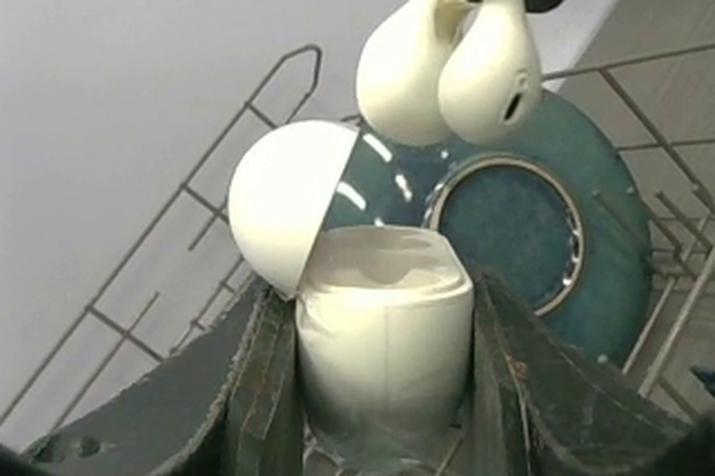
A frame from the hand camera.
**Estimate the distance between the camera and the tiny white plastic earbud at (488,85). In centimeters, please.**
About 9.9 cm

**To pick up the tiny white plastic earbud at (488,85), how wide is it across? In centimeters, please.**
About 1.1 cm

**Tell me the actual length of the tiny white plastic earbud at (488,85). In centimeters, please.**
About 1.6 cm

